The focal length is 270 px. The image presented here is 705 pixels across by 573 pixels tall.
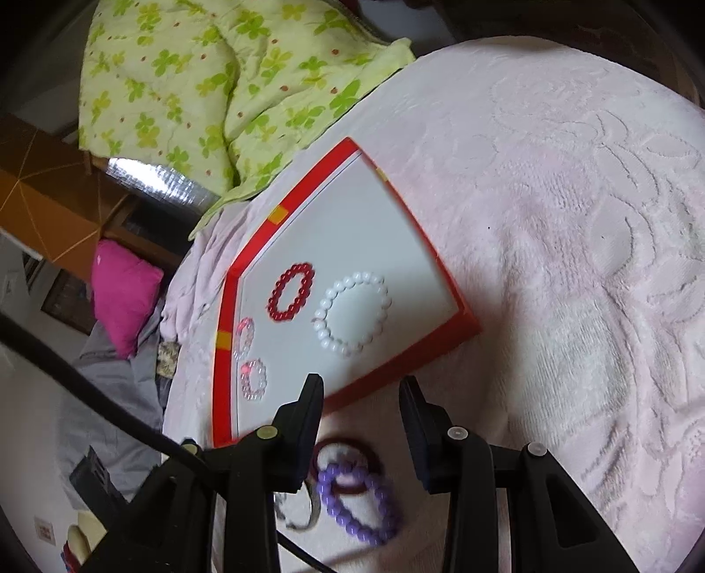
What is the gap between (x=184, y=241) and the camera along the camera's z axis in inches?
36.77

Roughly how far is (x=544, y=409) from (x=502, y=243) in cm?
9.8

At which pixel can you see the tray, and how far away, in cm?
(260, 238), 35.1 cm

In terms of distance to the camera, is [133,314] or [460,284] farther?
[133,314]

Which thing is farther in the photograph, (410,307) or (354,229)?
(354,229)

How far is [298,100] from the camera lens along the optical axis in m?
0.529

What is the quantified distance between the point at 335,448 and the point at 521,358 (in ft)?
0.410

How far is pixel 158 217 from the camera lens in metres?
0.856

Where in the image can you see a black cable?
[88,388]

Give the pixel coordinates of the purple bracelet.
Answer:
[359, 503]

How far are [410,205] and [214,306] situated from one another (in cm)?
44.1

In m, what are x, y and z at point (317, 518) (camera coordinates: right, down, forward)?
(-0.028, 0.148, 0.150)

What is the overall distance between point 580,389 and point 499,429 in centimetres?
4.3

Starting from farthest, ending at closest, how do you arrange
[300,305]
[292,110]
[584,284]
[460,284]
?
[292,110]
[300,305]
[460,284]
[584,284]

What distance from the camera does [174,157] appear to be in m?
0.657

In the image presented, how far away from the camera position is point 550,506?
1.70 inches

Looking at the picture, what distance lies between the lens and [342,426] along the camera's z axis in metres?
0.167

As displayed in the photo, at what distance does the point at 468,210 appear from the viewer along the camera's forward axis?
168mm

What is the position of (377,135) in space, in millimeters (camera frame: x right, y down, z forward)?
(26, -226, 296)

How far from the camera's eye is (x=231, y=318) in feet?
1.115
